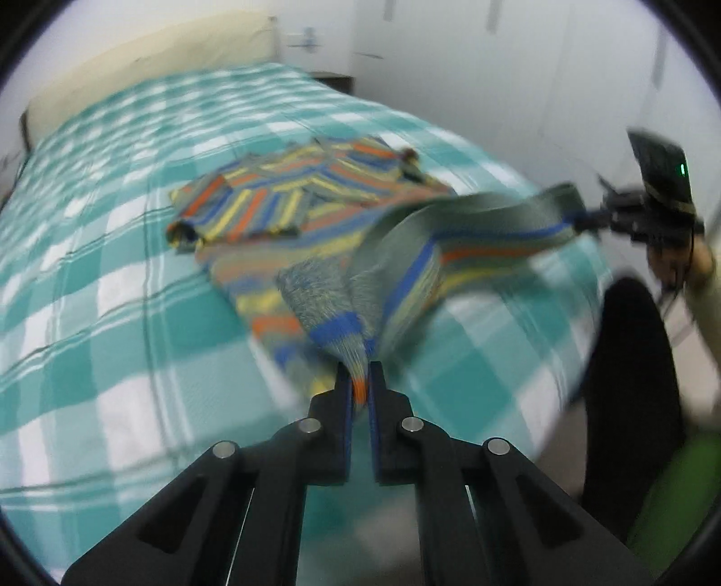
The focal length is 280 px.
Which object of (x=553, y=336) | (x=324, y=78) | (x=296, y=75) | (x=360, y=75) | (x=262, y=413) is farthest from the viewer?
(x=360, y=75)

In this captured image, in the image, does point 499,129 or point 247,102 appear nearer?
point 247,102

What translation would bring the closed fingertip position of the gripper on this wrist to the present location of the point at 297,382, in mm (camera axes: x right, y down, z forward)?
(-46, 30, 73)

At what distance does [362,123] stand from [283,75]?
92.9 cm

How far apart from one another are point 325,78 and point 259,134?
4.268ft

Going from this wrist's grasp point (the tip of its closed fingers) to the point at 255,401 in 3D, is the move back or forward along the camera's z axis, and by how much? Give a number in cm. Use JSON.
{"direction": "forward", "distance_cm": 6.1}

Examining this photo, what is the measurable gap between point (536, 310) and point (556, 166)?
3.391 feet

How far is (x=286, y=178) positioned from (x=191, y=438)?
14.36 inches

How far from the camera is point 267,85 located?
0.94 m

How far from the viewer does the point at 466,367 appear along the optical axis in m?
0.23

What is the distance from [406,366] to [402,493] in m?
0.10

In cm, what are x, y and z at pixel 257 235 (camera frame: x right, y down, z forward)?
(-11.5, -7.2, 30.1)

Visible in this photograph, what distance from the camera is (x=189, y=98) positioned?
33.55 inches

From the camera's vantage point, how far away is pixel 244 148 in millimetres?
455

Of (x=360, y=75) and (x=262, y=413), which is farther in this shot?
(x=360, y=75)

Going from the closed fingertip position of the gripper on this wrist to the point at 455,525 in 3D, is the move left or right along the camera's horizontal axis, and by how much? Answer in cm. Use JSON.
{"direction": "right", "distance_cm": 2.0}

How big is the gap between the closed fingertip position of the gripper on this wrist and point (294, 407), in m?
0.09

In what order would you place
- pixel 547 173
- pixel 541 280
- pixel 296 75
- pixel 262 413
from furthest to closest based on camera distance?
pixel 296 75 → pixel 547 173 → pixel 541 280 → pixel 262 413

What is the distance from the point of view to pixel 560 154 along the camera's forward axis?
0.82 metres

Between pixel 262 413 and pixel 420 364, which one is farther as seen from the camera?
pixel 420 364

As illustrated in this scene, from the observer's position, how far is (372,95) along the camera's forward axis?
1574 millimetres

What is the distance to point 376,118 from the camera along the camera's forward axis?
62.0 centimetres

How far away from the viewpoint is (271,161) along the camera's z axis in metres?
0.42

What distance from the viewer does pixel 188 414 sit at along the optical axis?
0.17 metres

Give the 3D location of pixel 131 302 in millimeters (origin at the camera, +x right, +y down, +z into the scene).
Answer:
(-243, 5, 228)

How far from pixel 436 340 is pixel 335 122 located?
1.921 feet

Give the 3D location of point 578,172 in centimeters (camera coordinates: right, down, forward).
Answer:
(91.1, -51.5, 78.7)
